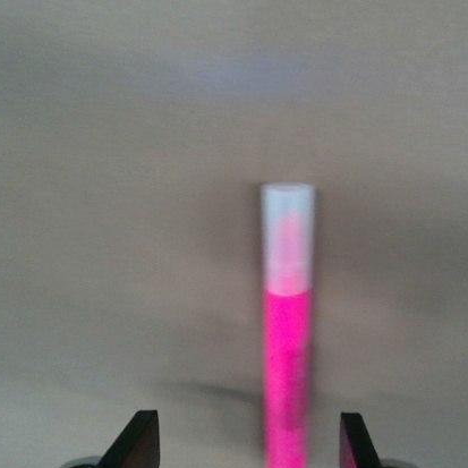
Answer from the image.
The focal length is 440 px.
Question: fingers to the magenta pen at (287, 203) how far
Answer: roughly 9 cm

